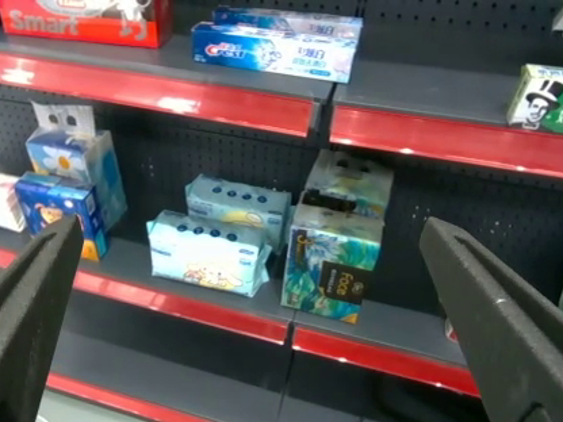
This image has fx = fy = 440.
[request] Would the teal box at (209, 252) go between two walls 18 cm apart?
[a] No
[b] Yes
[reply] b
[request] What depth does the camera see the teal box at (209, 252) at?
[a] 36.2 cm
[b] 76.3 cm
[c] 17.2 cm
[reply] b
